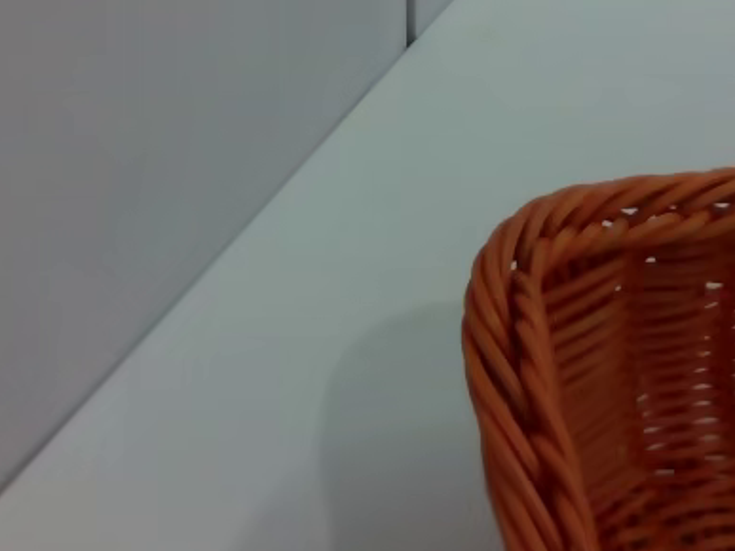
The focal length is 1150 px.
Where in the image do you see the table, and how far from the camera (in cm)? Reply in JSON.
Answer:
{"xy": [587, 37], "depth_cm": 43.4}

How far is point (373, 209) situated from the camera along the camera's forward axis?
0.39 metres

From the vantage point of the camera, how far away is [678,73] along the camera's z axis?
1.393 feet

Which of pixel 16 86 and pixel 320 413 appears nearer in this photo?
pixel 16 86

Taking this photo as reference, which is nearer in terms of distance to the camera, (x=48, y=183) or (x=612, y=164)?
(x=48, y=183)

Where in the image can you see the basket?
[720, 474]

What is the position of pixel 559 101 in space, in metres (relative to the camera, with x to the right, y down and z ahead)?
(0.069, -0.063, 0.417)

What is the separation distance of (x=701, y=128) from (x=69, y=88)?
23.6 cm

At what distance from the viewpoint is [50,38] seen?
0.25 meters

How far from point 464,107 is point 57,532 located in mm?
200

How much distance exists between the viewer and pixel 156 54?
0.941 ft

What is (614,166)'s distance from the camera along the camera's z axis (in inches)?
15.74

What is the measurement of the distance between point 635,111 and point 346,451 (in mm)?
168

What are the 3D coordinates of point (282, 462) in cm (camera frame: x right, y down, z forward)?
(-2.5, 5.4, 33.6)

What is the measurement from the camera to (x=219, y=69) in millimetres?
316

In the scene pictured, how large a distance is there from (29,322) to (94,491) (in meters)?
0.06

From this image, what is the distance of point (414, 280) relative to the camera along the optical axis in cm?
37.3

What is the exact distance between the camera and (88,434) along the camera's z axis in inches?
13.44
